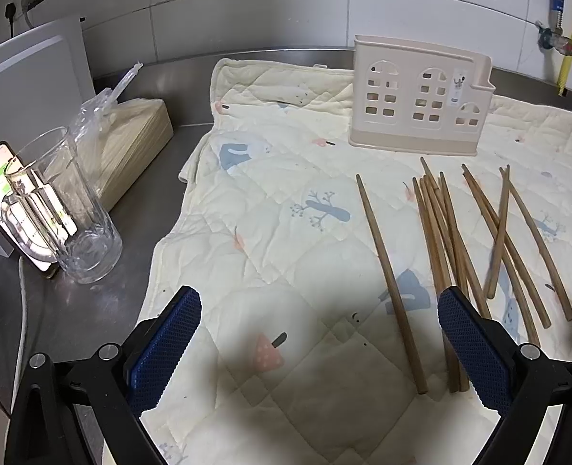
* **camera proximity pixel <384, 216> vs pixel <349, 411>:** pixel <349, 411>
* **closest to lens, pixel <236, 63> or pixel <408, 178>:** pixel <408, 178>
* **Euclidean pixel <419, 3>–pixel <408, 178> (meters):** 0.30
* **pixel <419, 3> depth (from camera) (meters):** 0.32
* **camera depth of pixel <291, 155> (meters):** 0.37
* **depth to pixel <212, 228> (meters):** 0.28
